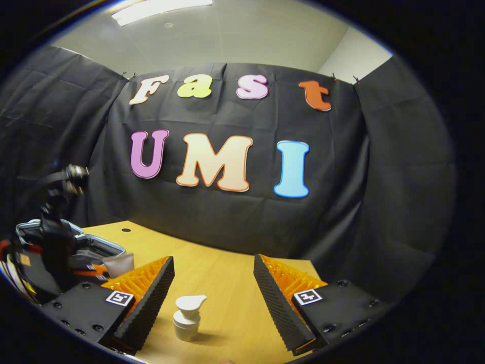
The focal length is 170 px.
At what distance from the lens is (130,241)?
61.1 centimetres

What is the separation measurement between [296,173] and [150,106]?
3.403 feet

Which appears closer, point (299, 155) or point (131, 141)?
point (299, 155)

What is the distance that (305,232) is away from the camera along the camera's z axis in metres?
0.723

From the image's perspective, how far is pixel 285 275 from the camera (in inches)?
4.02

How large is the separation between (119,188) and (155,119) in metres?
0.569

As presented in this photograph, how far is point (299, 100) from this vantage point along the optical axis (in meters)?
0.785

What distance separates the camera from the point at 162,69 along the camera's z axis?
36.02 inches

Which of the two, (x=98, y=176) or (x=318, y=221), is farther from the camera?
(x=98, y=176)

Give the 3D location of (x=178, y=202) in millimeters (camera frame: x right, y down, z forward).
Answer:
(-331, 123, 794)

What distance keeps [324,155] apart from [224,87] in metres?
0.738

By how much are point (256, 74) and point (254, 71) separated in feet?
0.159

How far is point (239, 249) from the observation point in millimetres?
766

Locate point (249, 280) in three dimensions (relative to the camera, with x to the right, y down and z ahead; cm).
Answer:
(4.6, 43.2, 52.3)

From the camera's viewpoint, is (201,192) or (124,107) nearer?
(201,192)

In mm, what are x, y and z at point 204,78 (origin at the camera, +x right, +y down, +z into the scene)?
(-227, -814, 869)

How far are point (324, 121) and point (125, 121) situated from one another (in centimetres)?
128.4

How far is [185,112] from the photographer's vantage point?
836mm

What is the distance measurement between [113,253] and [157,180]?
20.62 inches

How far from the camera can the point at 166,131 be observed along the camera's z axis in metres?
0.776

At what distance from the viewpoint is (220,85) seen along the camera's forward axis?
84.8 centimetres
